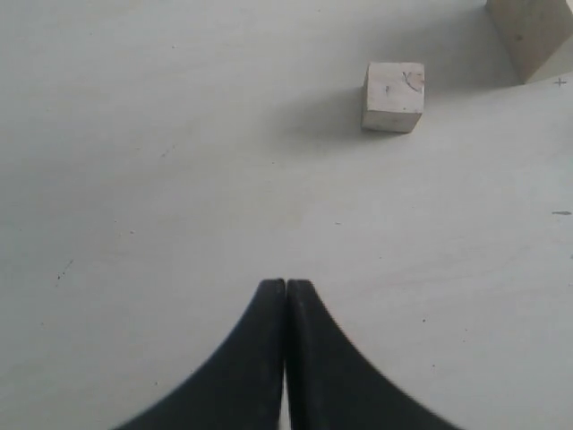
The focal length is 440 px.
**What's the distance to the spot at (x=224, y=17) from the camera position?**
About 38.9 cm

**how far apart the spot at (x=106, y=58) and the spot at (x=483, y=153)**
About 32.4 cm

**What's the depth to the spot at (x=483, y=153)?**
About 34.3 cm

